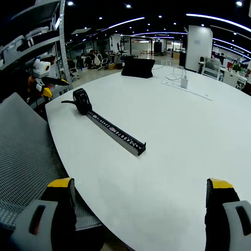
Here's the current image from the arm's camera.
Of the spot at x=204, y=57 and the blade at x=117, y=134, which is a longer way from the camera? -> From the camera's viewpoint, the farther of the spot at x=204, y=57 and the blade at x=117, y=134 is the spot at x=204, y=57.
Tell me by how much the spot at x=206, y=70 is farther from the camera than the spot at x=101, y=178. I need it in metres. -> The distance from the camera to the spot at x=206, y=70 exceeds that to the spot at x=101, y=178 by 1.867 m.
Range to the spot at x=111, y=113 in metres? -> The camera is separated from the spot at x=111, y=113 by 0.374 m.
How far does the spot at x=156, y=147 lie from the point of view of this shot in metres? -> Along the camera's viewing axis, the spot at x=156, y=147 is 0.243 m out.
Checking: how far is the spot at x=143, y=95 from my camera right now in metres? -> The camera is separated from the spot at x=143, y=95 by 0.460 m.
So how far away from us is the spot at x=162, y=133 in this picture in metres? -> Measured from the camera, the spot at x=162, y=133 is 0.275 m away.
